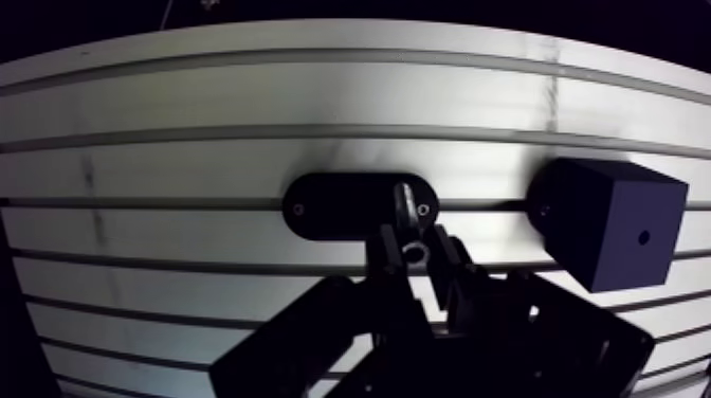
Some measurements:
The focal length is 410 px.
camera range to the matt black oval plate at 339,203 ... 25.8 centimeters
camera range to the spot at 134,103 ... 25.6 centimeters
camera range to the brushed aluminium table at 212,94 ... 25.5 centimeters
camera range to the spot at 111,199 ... 28.2 centimeters
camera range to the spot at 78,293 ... 30.4 centimeters
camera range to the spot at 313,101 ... 25.6 centimeters
